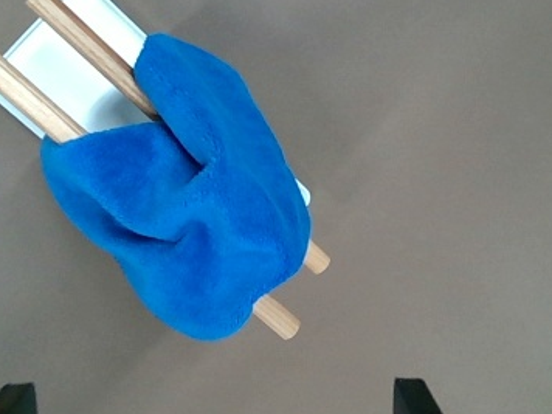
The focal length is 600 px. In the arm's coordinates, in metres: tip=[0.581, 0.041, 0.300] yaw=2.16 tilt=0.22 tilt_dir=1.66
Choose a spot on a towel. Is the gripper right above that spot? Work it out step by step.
Towel: pixel (182, 196)
Going straight down, the gripper lands at: (181, 236)
Gap right in the picture ≈ 0.001 m
Gap up in the picture ≈ 0.023 m
Picture right, in the arm's axes = (cos(yaw), sin(yaw)) = (cos(2.16), sin(2.16)) = (-0.556, 0.831)
Picture up, in the arm's axes = (-sin(yaw), cos(yaw)) = (-0.831, -0.556)
Move = gap right × picture right + gap up × picture up = 0.001 × (-0.556, 0.831) + 0.023 × (-0.831, -0.556) = (-0.020, -0.012) m
New position = tip + move = (0.581, 0.041) + (-0.020, -0.012) = (0.561, 0.029) m
Distance to move = √((-0.020)² + (-0.012)²) = 0.023 m
Lined up (within 0.02 m)? 0.023 ≥ 0.02, so no
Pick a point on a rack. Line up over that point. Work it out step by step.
Rack: pixel (89, 36)
Going straight down, the gripper lands at: (181, 236)
Gap right in the picture ≈ -0.043 m
Gap up in the picture ≈ 0.100 m
Picture right, in the arm's axes = (cos(yaw), sin(yaw)) = (cos(2.16), sin(2.16)) = (-0.556, 0.831)
Picture up, in the arm's axes = (-sin(yaw), cos(yaw)) = (-0.831, -0.556)
Move = gap right × picture right + gap up × picture up = -0.043 × (-0.556, 0.831) + 0.100 × (-0.831, -0.556) = (-0.059, -0.091) m
New position = tip + move = (0.581, 0.041) + (-0.059, -0.091) = (0.522, -0.050) m
Distance to move = √((-0.059)² + (-0.091)²) = 0.108 m
Lined up before moving (within 0.02 m)? 0.108 ≥ 0.02, so no
